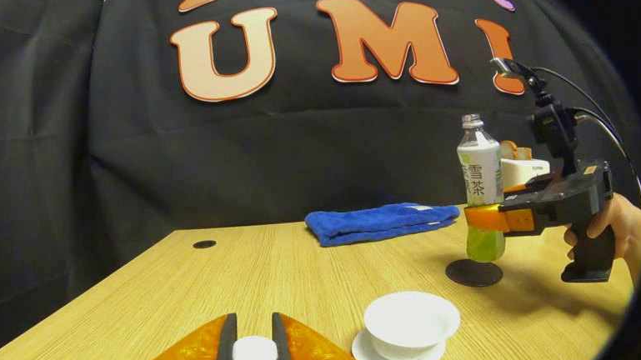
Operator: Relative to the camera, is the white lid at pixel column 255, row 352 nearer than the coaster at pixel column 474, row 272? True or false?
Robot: true
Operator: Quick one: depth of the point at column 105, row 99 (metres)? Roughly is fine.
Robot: around 0.59 m
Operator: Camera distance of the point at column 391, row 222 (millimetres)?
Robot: around 584 mm
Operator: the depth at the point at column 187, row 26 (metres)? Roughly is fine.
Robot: around 0.62 m
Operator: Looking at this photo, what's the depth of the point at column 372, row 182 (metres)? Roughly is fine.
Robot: around 0.72 m
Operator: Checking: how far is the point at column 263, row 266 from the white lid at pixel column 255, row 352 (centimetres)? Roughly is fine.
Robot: around 39 cm
